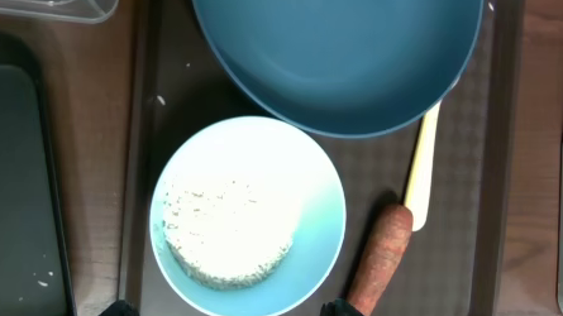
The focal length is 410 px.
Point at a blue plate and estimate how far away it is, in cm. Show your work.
Position in the image: (340, 25)
Edges: (209, 42), (473, 42)
Apparent size = 473 − 209 = 264 px
Actual size ≈ 17.4 cm
Distance from the camera = focal length × actual size / apparent size = 410 × 17.4 / 264 = 27.0 cm
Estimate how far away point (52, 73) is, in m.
0.25
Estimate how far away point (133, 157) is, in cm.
26.1
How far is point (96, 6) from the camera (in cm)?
25.4
